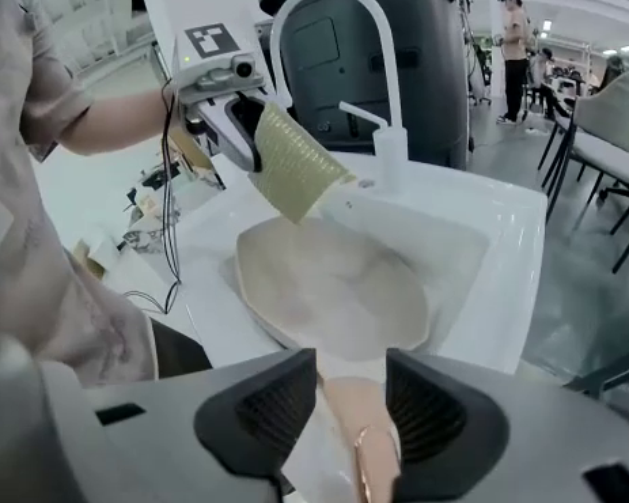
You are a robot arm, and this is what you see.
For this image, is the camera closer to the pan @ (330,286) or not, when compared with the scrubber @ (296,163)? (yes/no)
No.

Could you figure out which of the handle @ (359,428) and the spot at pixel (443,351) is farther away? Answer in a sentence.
Checking the handle @ (359,428) against the spot at pixel (443,351), the farther from the camera turns out to be the spot at pixel (443,351).

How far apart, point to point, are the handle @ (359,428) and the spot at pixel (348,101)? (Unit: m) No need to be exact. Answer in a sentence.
The 3D distance between the handle @ (359,428) and the spot at pixel (348,101) comes to 0.67m.

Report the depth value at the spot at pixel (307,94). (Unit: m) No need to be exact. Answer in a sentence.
Relative to the camera, the spot at pixel (307,94) sits at a depth of 0.55m.

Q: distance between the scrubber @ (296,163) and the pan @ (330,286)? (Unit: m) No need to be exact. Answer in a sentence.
distance from the scrubber @ (296,163) to the pan @ (330,286) is roughly 0.26m

